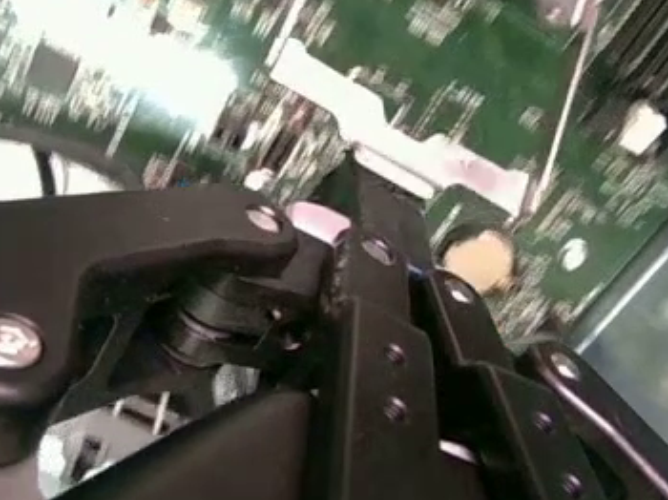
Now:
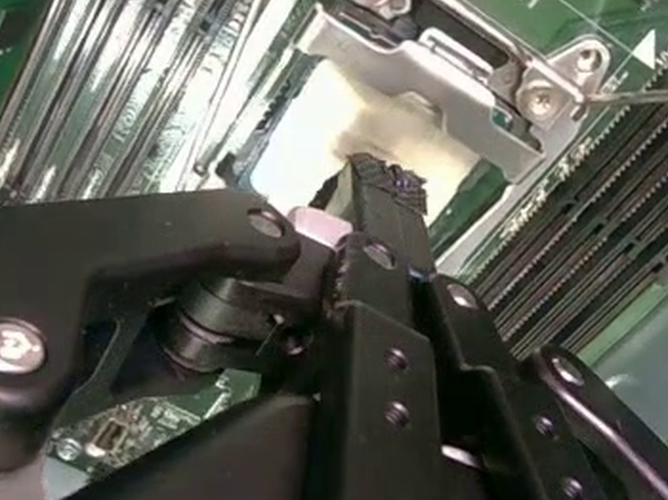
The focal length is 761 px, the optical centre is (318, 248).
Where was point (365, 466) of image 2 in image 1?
on the gripper
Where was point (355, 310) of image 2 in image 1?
on the gripper
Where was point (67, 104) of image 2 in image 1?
out of view
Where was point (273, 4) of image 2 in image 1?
out of view
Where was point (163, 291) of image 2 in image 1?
on the gripper
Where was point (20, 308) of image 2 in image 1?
on the gripper
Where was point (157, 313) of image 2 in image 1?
on the gripper
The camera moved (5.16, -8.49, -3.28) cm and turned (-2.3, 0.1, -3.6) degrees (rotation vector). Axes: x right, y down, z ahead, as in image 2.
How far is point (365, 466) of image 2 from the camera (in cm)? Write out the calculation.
In image 1: it moves with the camera, so can't triangulate
Depth ≈ 7.2 cm
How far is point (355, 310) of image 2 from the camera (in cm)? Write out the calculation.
In image 1: it moves with the camera, so can't triangulate
Depth ≈ 9.9 cm
